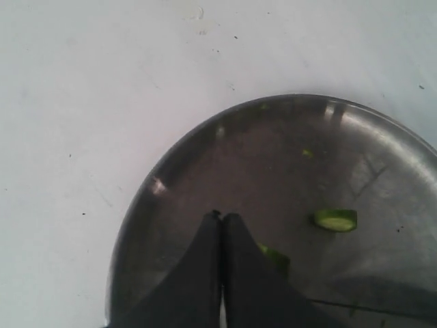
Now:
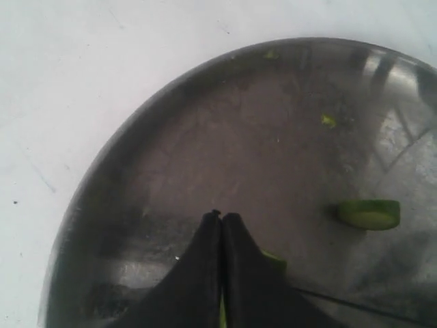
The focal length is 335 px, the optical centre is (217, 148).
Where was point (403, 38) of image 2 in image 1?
[363, 89]
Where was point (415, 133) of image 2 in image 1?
[372, 161]
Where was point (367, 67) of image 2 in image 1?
[335, 113]
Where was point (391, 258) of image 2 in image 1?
[354, 253]
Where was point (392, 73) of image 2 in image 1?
[353, 117]
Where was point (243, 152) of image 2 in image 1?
[245, 176]
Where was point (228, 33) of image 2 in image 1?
[233, 88]
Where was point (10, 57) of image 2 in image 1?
[77, 110]
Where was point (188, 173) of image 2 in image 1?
[206, 193]
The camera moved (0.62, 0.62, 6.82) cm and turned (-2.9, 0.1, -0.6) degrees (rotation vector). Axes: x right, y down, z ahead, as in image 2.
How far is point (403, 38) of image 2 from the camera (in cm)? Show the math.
Same point in image 1: (363, 89)
Lens distortion: small
With the camera's turn undone = (363, 89) rotated by (2.9, -0.1, 0.6) degrees = (364, 73)
Shift in x = 364 − 403 = -39 px
Pixels from centre = 364 − 217 = 147 px
Depth = (focal length × move right − pixels from centre × move ahead) / shift = (335 × 0.62 − 147 × 6.82) / (-39) = (207.7 − 1002.54) / (-39) = -794.84 / (-39) = 20.4 cm
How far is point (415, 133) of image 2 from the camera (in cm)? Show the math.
Same point in image 1: (372, 161)
Lens distortion: small
With the camera's turn undone = (372, 161) rotated by (2.9, -0.1, 0.6) degrees = (371, 146)
Shift in x = 371 − 415 = -44 px
Pixels from centre = 371 − 217 = 154 px
Depth = (focal length × move right − pixels from centre × move ahead) / shift = (335 × 0.62 − 154 × 6.82) / (-44) = (207.7 − 1050.28) / (-44) = -842.58 / (-44) = 19.1 cm
